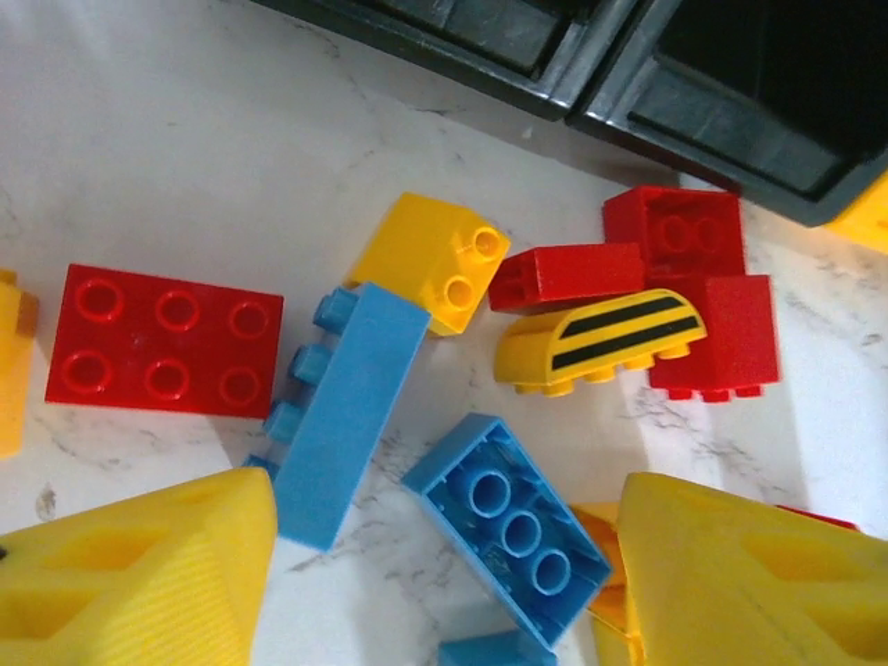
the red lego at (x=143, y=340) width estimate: 3.0 centimetres.
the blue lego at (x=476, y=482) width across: 3.3 centimetres.
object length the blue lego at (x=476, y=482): 6.6 centimetres.
